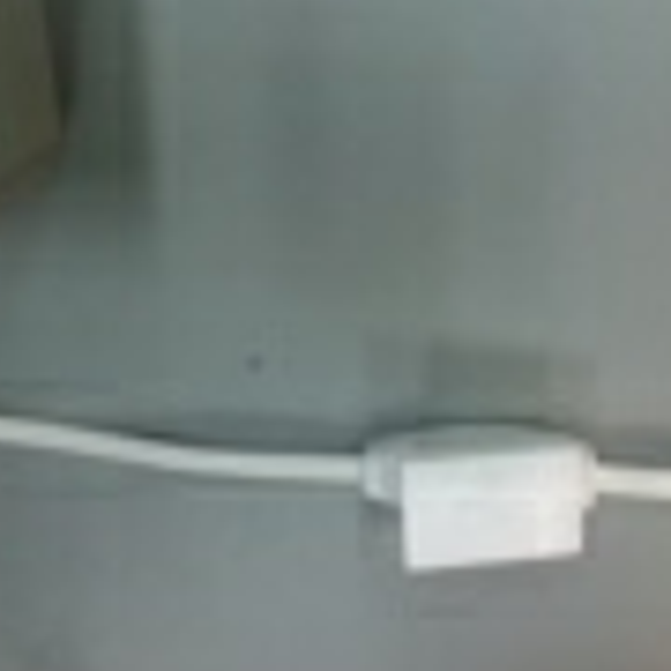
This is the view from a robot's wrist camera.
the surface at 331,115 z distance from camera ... 26.7 cm
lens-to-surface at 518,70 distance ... 25.8 cm
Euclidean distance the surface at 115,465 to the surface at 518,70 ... 14.9 cm
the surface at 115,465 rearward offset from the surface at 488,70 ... 5.1 cm
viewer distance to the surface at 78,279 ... 29.0 cm
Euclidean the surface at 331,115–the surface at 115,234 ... 6.3 cm
